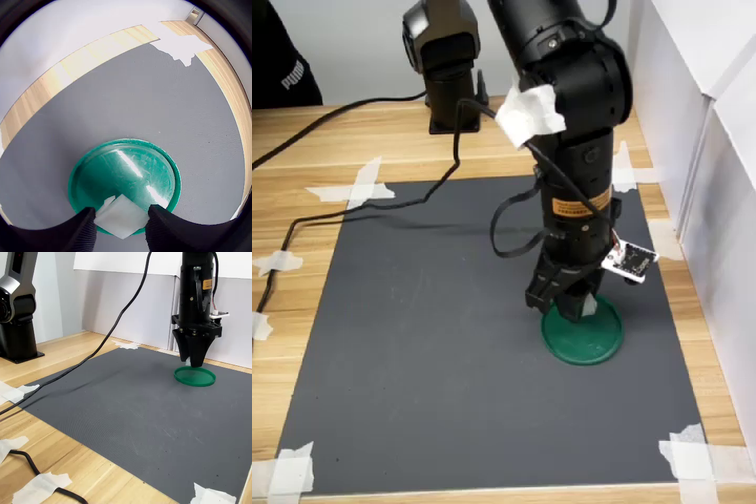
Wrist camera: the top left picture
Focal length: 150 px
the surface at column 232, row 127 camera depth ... 12.3 cm
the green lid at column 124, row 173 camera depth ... 10.2 cm
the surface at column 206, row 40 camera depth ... 14.4 cm
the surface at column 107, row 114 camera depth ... 11.1 cm
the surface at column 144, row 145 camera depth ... 10.4 cm
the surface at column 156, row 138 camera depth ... 11.2 cm
